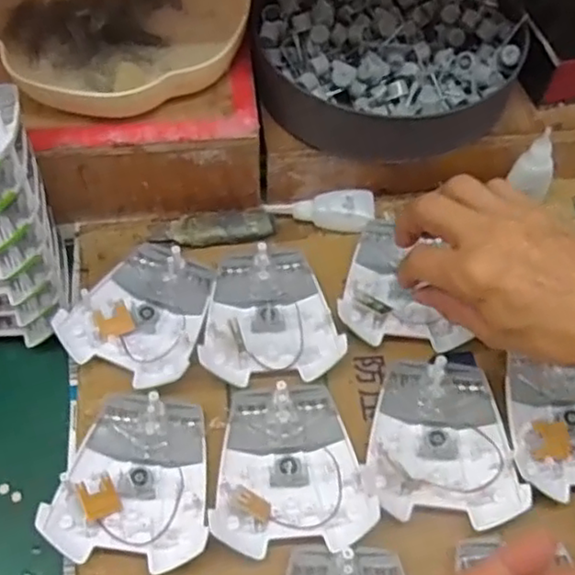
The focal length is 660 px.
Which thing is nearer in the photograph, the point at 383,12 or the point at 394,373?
the point at 394,373

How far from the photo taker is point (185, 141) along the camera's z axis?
492 millimetres

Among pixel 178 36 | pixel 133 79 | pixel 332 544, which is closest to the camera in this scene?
pixel 332 544

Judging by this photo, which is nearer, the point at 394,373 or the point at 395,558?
the point at 395,558

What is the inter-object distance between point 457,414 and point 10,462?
1.026ft

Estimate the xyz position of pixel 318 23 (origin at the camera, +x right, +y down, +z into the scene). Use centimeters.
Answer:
(2.4, -20.7, 51.9)

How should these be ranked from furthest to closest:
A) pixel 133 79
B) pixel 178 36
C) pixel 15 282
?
pixel 178 36, pixel 133 79, pixel 15 282

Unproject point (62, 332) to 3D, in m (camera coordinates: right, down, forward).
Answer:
(-0.162, 0.032, 0.468)

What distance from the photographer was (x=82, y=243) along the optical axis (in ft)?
1.781

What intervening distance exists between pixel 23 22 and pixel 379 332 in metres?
0.381

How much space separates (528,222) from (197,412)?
244 millimetres

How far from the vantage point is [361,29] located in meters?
0.526

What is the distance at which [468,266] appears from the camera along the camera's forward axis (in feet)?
1.218

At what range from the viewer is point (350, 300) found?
493 mm

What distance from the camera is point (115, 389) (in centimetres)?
46.2

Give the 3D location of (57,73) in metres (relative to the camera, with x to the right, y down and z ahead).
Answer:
(-0.179, -0.166, 0.506)

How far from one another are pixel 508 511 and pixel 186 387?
0.224 metres

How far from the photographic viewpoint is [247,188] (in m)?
0.538

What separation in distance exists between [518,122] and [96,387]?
38.8 centimetres

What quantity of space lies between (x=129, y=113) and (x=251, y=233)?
13.3 centimetres

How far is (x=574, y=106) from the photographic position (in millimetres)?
553

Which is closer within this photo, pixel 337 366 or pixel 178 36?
pixel 337 366

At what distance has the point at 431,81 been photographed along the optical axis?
1.696ft
